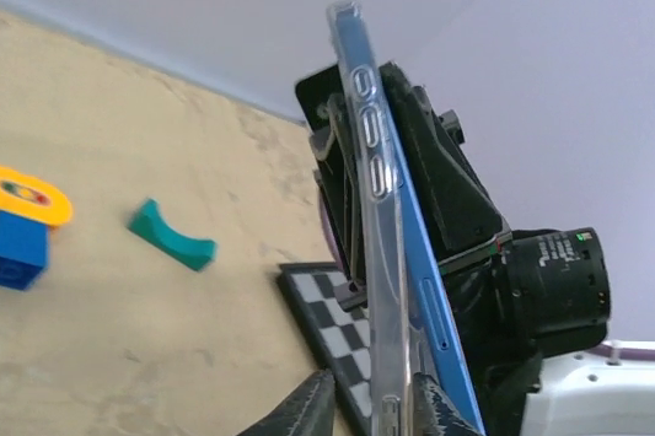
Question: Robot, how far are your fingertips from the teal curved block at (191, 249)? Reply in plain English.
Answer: Right now, the teal curved block at (191, 249) is 15.8 inches from the gripper tips.

